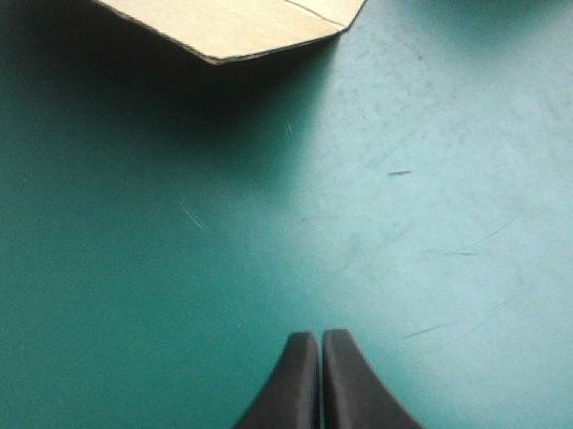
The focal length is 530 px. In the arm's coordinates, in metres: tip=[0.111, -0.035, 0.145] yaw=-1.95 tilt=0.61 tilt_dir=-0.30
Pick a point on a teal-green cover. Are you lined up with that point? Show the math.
Teal-green cover: at (457, 215)
Spot straight below the gripper: (331, 367)
Error right in the picture ≈ 0.050 m
Error up in the picture ≈ 0.055 m
Picture right, in the arm's axes = (cos(yaw), sin(yaw)) = (cos(-1.95), sin(-1.95)) = (-0.370, -0.929)
Picture up, in the arm's axes = (-sin(yaw), cos(yaw)) = (0.929, -0.370)
Move = error right * picture right + error up * picture up = 0.050 * (-0.370, -0.929) + 0.055 * (0.929, -0.370) = (0.033, -0.067) m
Goal = tip + move = (0.111, -0.035) + (0.033, -0.067) = (0.144, -0.102) m
Distance to move = sqrt(0.033^2 + (-0.067)^2) = 0.075 m
Lined up (within 0.02 m)? 0.075 >= 0.02, so no
